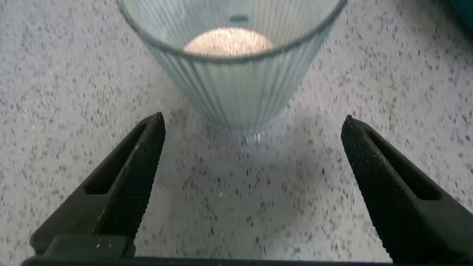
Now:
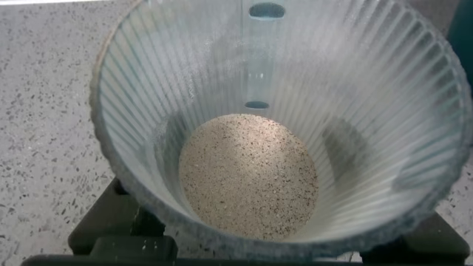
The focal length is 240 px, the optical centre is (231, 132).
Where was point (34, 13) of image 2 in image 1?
out of view
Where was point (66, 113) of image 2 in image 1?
[74, 41]
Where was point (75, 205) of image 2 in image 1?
[99, 113]
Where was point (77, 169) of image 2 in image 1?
[95, 86]
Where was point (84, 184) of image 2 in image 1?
[103, 97]
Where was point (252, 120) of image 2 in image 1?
[236, 32]
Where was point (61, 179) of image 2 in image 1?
[84, 95]
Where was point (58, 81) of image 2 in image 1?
[59, 12]
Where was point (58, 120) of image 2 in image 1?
[68, 47]
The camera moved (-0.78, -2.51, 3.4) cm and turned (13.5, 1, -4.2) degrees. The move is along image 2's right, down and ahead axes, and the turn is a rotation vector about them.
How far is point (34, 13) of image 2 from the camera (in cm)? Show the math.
In image 1: out of view, so can't triangulate
Estimated depth ≈ 25.4 cm
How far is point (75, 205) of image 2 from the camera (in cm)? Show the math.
In image 1: (99, 113)
Lens distortion: small
Without the rotation = (99, 113) rotated by (-13.5, -1, 4.2) degrees = (93, 160)
Parallax in y = 160 − 205 = -45 px
Pixels from centre = 160 − 132 = 28 px
Depth = (focal length × move down − pixels from centre × move ahead) / parallax = (240 × (-2.51) − 28 × 3.4) / (-45) = (-602.4 − 95.2) / (-45) = -697.6 / (-45) = 15.5 cm
